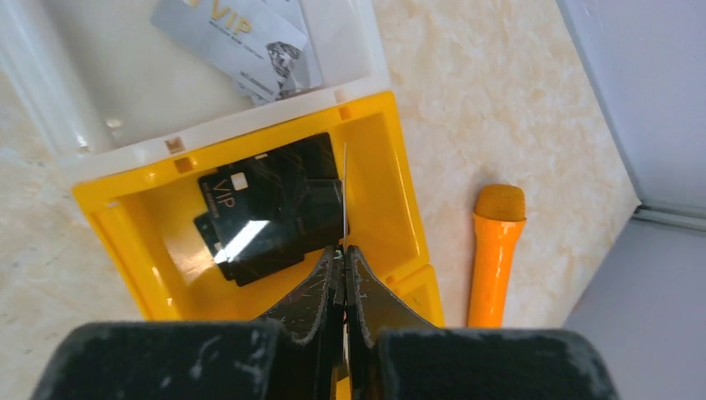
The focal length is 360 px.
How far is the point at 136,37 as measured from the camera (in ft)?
0.699

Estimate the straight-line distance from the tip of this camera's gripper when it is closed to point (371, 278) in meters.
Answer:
0.047

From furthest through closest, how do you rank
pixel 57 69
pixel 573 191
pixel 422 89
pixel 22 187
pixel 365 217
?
pixel 573 191 → pixel 422 89 → pixel 365 217 → pixel 22 187 → pixel 57 69

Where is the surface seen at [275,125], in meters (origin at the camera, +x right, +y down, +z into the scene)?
(-0.040, -0.040, 0.186)

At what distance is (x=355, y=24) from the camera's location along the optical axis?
0.666ft

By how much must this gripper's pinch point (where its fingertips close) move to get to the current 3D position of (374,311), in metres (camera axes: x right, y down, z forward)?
(0.009, 0.004, -0.069)

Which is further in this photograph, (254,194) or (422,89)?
(422,89)

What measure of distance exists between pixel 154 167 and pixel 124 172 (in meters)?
0.018

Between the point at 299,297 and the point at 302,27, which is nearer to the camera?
the point at 299,297

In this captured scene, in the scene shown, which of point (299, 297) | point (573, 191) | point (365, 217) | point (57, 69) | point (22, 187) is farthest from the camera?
point (573, 191)

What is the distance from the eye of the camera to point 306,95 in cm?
19.2

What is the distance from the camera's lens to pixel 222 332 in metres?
0.034

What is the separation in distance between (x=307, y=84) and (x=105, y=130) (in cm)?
13.1

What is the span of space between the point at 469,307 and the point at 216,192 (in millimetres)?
286

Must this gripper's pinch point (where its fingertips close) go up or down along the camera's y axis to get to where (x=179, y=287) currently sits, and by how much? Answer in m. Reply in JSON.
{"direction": "down", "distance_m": 0.034}

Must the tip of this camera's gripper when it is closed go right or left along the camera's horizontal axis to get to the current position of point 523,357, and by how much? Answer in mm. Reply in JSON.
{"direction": "right", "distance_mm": 19}

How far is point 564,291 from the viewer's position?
1.567 feet

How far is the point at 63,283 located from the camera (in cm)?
22.0

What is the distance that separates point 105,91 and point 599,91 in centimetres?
51.2

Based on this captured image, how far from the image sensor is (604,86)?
44.0 centimetres

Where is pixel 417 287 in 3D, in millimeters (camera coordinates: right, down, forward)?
(44, 59, 248)

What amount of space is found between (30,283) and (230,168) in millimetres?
134

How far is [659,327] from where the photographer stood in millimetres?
459

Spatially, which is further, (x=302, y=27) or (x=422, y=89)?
(x=422, y=89)

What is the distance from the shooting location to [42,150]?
205 mm

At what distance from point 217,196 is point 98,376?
22.6 cm

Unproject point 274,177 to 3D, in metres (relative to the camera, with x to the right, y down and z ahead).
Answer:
(-0.057, -0.018, 0.258)
